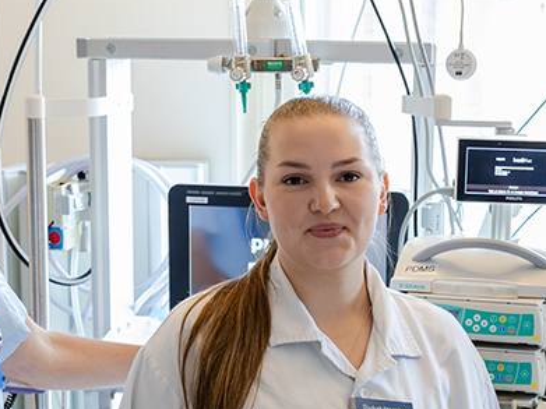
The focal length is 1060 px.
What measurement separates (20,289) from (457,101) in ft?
4.38

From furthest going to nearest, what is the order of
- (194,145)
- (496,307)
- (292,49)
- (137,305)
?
(194,145) → (137,305) → (292,49) → (496,307)

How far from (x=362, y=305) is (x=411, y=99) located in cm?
64

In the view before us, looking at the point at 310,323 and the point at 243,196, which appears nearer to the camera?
the point at 310,323

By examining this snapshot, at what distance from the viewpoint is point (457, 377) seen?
4.72 feet

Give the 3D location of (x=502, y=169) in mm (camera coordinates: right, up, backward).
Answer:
(408, 62, -1869)

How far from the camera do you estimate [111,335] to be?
7.32 feet

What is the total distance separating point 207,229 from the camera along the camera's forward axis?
2419 millimetres

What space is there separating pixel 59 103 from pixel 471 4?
4.91 ft

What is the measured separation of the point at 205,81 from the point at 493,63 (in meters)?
0.83

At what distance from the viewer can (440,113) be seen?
6.35 ft

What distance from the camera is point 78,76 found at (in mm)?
3121

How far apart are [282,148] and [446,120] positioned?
637 mm

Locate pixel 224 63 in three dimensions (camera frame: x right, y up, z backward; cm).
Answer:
(-10, 29, -220)

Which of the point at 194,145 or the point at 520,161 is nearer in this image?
the point at 520,161

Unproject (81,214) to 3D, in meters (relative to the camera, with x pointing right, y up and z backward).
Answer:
(-0.47, -0.03, -2.64)

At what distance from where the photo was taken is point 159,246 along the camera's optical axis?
310cm

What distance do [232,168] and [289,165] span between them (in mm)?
1771

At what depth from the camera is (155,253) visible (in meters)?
3.10

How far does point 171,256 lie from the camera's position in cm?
246

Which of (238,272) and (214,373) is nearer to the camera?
(214,373)

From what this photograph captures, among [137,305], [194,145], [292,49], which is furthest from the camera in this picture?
[194,145]

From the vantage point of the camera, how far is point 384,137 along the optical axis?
319 cm
